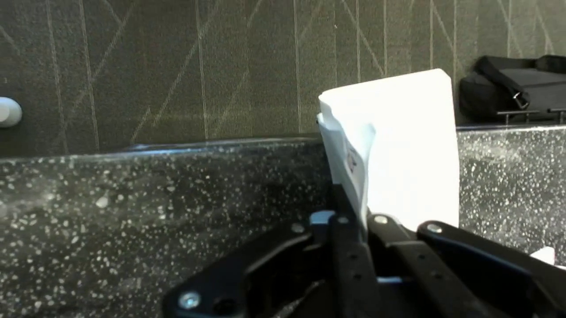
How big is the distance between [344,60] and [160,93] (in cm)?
61.1

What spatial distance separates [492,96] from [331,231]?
1.253 m

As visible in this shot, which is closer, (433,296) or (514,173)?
(433,296)

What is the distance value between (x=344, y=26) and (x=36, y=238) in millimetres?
1115

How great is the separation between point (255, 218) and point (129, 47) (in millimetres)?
933

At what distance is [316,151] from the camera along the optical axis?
197 millimetres

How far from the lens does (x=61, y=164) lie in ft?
0.522

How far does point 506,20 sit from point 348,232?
156.2 centimetres

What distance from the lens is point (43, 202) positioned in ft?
0.519

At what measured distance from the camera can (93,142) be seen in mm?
930

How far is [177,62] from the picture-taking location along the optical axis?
97.3cm

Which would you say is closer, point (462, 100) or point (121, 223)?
point (121, 223)

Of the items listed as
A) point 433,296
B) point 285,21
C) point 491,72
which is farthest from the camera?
point 491,72

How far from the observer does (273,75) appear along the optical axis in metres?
1.055

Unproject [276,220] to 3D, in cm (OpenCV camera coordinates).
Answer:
(-0.5, 3.5, 19.3)

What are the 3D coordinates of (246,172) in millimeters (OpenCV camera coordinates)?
(-22, 7, 186)

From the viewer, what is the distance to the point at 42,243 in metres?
0.160

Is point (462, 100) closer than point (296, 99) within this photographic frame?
No

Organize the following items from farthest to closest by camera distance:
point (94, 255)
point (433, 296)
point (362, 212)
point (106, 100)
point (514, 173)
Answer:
point (106, 100)
point (514, 173)
point (94, 255)
point (362, 212)
point (433, 296)

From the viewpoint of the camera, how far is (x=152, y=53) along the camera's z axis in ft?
3.123

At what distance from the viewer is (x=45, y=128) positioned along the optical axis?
895 mm

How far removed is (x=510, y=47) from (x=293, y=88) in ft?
3.053

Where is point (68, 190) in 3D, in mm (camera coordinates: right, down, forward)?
(-107, 15, 161)
